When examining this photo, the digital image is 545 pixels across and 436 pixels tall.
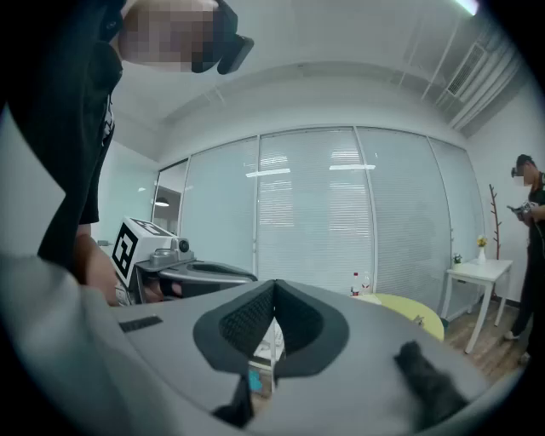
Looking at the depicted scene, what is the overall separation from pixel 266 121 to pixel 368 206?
1.507 meters

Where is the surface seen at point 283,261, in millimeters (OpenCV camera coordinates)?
(86, 409, 1147)

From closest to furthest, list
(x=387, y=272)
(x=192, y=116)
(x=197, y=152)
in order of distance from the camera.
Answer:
(x=387, y=272), (x=197, y=152), (x=192, y=116)

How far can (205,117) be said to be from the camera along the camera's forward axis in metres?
1.729

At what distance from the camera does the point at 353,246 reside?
1020 millimetres

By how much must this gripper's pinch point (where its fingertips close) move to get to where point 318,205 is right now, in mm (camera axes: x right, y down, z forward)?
(421, -155, 1033)

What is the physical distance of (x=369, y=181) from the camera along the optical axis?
1.035 metres

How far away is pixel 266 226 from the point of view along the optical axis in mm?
1221

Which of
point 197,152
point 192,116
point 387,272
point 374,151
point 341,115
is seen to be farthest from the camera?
point 192,116

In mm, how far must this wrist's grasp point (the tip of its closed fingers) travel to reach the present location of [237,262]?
1240

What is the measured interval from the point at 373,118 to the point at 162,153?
3.508 metres

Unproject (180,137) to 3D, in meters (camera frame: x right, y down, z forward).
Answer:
(-1.720, -1.457, 1.826)

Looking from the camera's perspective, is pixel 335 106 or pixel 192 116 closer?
pixel 335 106

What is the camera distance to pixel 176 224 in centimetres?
155.6

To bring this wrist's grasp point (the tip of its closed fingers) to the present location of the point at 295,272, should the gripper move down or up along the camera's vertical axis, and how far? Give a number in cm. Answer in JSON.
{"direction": "down", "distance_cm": 45.2}

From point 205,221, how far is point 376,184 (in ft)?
6.076

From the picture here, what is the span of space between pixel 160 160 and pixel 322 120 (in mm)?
2818

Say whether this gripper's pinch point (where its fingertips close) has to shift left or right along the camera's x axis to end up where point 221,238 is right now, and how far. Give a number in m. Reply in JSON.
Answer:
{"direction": "left", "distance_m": 0.546}

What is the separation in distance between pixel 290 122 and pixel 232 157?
2.692 feet

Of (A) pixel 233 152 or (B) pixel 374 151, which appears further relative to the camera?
(A) pixel 233 152

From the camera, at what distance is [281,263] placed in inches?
45.14

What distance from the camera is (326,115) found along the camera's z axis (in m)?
1.228

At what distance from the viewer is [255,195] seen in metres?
1.276

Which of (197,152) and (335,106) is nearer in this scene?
(335,106)

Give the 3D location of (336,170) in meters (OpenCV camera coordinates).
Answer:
(0.612, -0.448, 1.136)

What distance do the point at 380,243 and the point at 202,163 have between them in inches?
88.25

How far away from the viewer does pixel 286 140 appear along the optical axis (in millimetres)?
1309
